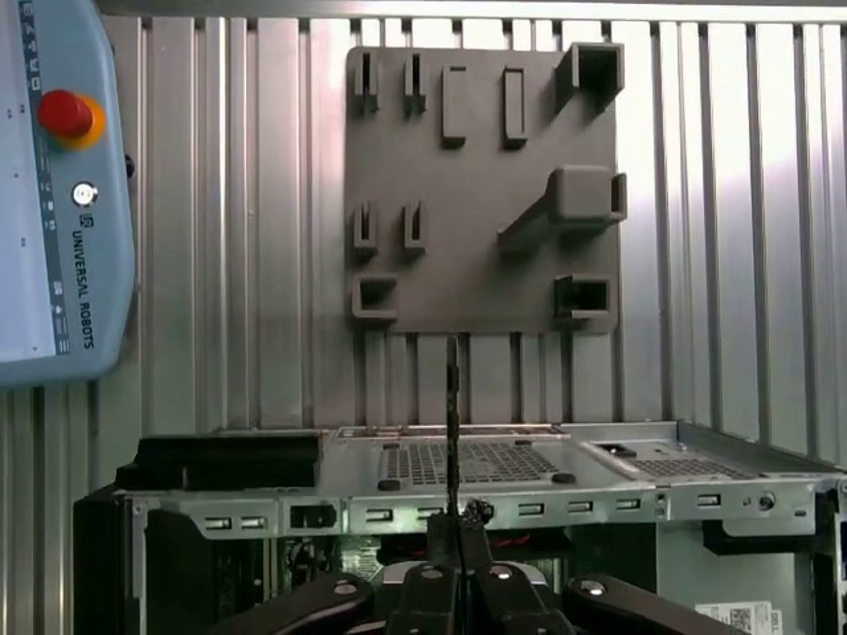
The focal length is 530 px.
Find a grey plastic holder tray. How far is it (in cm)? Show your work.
Pixel: (486, 192)
Opposite edges: (483, 52), (487, 332)
Size in the image = sqrt((487 - 483)^2 + (332 - 52)^2) = 280 px
Physical size: about 21.6 cm
Distance from the camera = focal length * physical size / size in the image = 530 * 21.6 / 280 = 40.9 cm
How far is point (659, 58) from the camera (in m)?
0.416
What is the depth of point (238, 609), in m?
0.369
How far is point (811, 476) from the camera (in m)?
0.241
